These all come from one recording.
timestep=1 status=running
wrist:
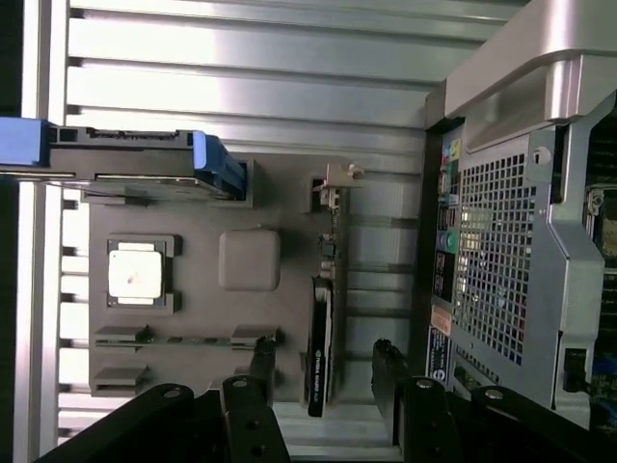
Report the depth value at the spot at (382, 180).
About 33.0 cm.

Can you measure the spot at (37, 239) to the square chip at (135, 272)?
That's roughly 9.9 cm.

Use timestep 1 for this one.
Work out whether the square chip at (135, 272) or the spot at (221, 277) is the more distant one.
The square chip at (135, 272) is deeper.

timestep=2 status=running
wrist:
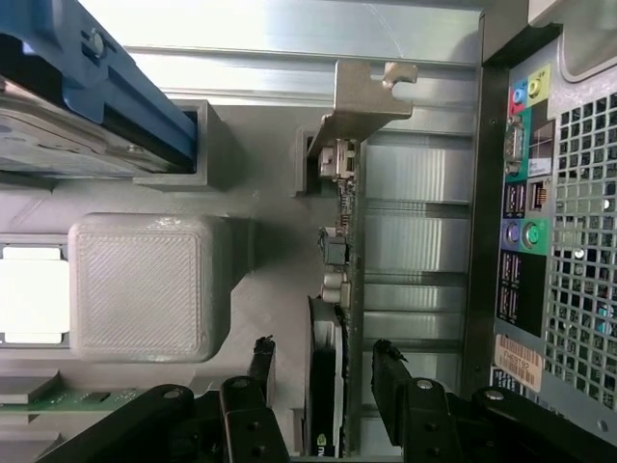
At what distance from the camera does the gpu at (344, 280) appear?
About 14.2 cm from the camera.

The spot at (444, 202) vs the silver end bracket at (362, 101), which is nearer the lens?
The silver end bracket at (362, 101) is the nearer one.

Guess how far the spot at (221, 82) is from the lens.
It's about 21.3 cm away.

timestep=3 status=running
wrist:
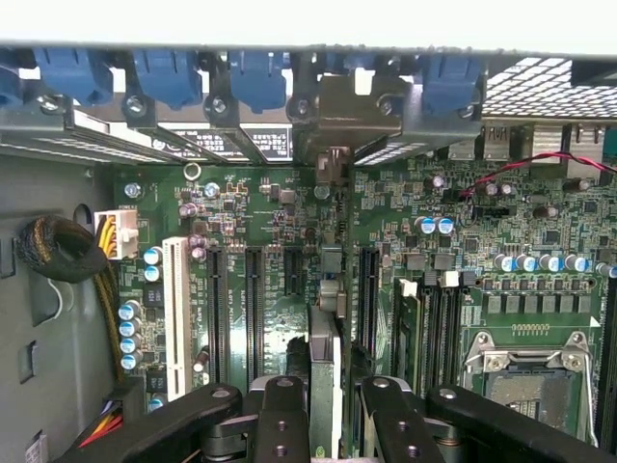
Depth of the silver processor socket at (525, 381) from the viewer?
About 21.7 cm.

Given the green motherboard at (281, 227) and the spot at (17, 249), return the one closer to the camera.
Looks like the spot at (17, 249).

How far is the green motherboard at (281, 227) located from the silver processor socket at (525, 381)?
I get 16.7 cm.

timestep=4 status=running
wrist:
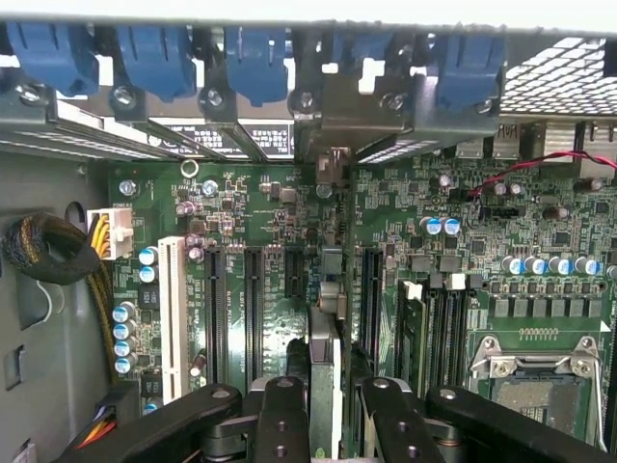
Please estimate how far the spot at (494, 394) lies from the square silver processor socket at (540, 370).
Around 2.9 cm.

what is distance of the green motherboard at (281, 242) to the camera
The green motherboard at (281, 242) sits about 19.9 cm away.

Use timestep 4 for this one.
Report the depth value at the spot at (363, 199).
Its depth is about 19.8 cm.

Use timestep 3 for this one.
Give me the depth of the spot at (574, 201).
Roughly 21.0 cm.

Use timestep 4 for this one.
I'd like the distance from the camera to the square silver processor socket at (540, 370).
21.0 cm, roughly.

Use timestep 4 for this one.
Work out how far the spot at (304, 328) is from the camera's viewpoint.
Approximately 20.4 cm.

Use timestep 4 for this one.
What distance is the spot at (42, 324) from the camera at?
Around 15.7 cm.

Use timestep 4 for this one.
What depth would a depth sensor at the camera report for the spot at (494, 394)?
Looks like 21.0 cm.

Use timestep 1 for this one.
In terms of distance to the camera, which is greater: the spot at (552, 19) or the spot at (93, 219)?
The more distant is the spot at (93, 219).

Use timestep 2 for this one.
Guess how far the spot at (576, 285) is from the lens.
Close to 14.9 cm.

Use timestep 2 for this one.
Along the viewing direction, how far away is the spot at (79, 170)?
About 17.1 cm.

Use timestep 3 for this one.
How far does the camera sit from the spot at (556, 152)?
Its depth is about 17.3 cm.

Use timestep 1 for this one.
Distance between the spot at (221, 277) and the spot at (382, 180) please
The distance is about 19.3 cm.

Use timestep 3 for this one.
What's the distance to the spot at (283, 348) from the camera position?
That's 21.1 cm.

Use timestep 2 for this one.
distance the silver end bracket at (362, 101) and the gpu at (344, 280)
~7.1 cm

